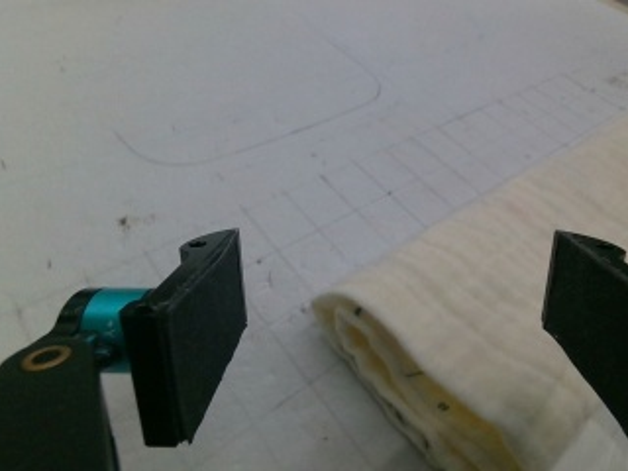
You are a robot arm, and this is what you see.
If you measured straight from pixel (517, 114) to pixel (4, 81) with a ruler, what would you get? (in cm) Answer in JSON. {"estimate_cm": 26.9}
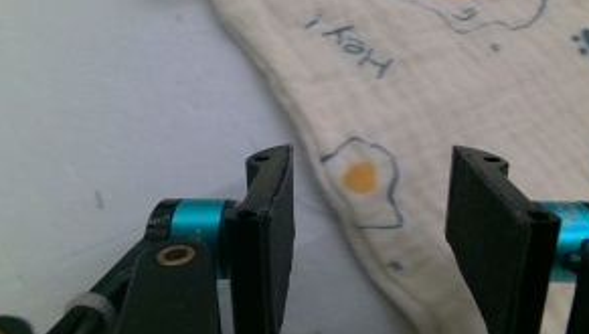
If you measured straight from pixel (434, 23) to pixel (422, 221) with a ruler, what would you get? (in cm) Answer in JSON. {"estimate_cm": 8.6}
